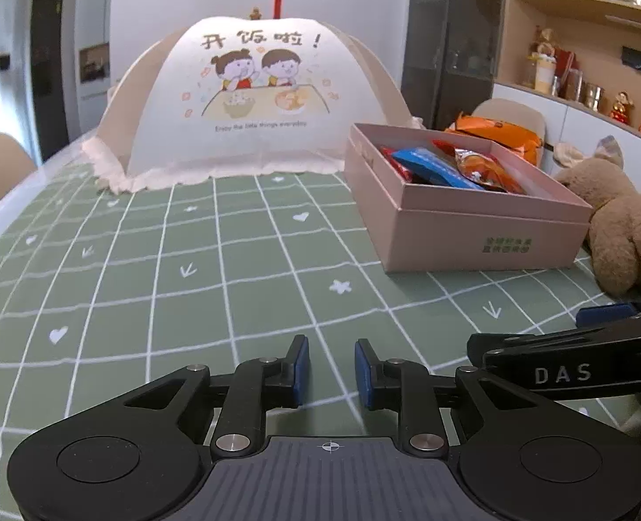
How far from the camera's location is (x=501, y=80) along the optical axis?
3.793 feet

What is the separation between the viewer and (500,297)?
217 millimetres

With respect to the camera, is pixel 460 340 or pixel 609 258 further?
pixel 609 258

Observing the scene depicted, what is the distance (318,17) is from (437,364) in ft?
6.803

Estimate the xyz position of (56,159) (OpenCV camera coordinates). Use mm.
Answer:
(-571, -220, 515)

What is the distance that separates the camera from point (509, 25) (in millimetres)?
1005

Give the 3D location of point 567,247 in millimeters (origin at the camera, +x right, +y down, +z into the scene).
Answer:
(227, -14, 240)

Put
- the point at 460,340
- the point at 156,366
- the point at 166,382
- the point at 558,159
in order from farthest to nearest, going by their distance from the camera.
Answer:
the point at 558,159
the point at 460,340
the point at 156,366
the point at 166,382

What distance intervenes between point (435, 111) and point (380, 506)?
76.61 inches

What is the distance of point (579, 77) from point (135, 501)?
1.621 m

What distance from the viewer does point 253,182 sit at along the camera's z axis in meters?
0.363

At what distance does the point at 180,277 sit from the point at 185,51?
13.89 inches

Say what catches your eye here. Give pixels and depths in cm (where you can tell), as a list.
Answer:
- brown teddy bear [631, 227]
- blue snack packet [434, 170]: 24.3 cm
- pink cardboard box [482, 237]: 22.4 cm
- domed mesh food cover [258, 100]
- orange bag [496, 136]: 40.5 cm

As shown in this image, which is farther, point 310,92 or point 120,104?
point 120,104

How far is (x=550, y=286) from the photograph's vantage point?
0.230 meters

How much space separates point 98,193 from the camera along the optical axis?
0.341 m

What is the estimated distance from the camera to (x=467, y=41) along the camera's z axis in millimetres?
1303

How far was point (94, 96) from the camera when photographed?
9.516ft
